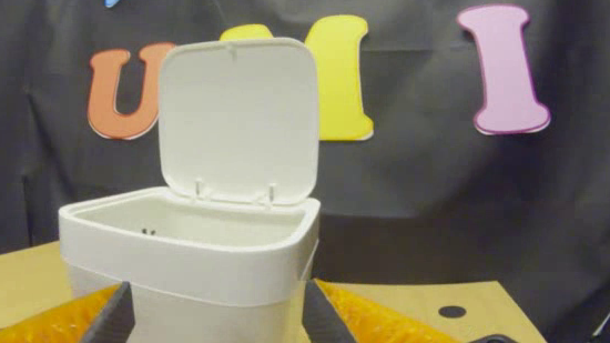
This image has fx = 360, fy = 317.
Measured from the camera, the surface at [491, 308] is 0.577 meters away.
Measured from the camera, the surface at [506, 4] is 0.574 meters away.
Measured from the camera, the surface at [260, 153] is 0.396 meters away.
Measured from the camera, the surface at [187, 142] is 0.411 meters away.
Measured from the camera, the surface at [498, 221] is 0.646 meters away.
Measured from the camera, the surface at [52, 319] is 0.093 meters away.
